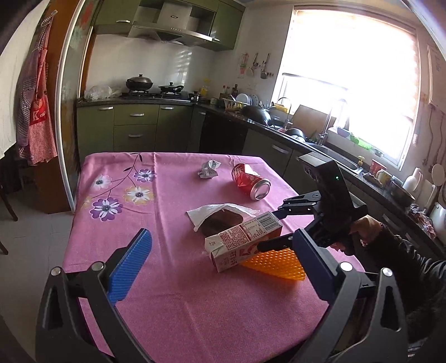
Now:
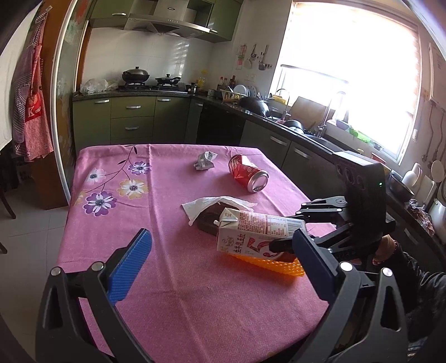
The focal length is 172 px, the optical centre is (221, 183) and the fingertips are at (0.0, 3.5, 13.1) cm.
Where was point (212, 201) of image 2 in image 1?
[216, 208]
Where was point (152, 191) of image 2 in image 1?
[157, 198]
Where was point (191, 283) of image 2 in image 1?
[195, 286]
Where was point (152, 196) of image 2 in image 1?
[157, 202]
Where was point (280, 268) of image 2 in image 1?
[281, 273]
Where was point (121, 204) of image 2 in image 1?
[127, 210]
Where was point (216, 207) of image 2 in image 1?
[220, 214]
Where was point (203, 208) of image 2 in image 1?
[207, 214]
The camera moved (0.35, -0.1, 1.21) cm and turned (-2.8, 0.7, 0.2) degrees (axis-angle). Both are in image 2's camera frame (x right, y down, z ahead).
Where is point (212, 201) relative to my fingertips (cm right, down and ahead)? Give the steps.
Same point in image 1: (216, 208)
Lens distortion: small
Corrected for the turn = (216, 208) rotated by (2.8, -0.7, -0.2) degrees = (214, 200)
Disparity in x = 214 - 212 = 2 px, too small to triangulate
Estimated depth ≈ 27.4 cm
Right of the camera = (x - centre x) × depth / focal length = (212 - 221) × 27.4 / 172 = -1.4 cm
Down from the camera = (y - centre y) × depth / focal length = (201 - 183) × 27.4 / 172 = 2.9 cm
From the fingertips = (right, down, depth) - fingertips = (-1.4, 2.9, 27.4) - (0.0, 3.5, 13.1) = (-1.4, -0.6, 14.3) cm
Would closing now pinch that exact spot? no
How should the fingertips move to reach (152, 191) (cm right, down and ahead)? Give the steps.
Same point in image 1: (157, 198)
Lens distortion: small
Corrected for the turn = (157, 198) rotated by (2.8, -0.7, -0.2) degrees = (155, 190)
Disparity in x = 155 - 152 = 3 px, too small to triangulate
Estimated depth ≈ 34.4 cm
Right of the camera ≈ -14.7 cm
Down from the camera ≈ 1.8 cm
From the fingertips = (right, down, depth) - fingertips = (-14.7, 1.8, 34.4) - (0.0, 3.5, 13.1) = (-14.7, -1.7, 21.3) cm
Would closing now pinch that exact spot? no
